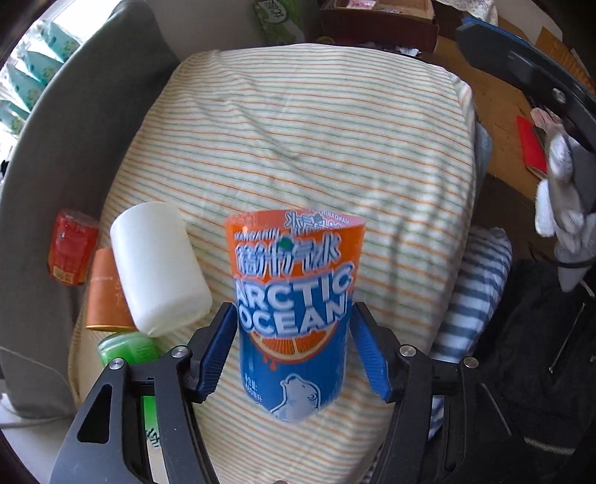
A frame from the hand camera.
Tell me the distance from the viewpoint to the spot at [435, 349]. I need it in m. 0.174
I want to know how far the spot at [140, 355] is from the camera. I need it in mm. 165
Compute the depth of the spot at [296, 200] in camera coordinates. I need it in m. 0.188
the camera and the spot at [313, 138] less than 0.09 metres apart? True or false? False.
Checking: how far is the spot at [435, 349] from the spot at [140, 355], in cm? 28.2
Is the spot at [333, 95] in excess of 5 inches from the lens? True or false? True.
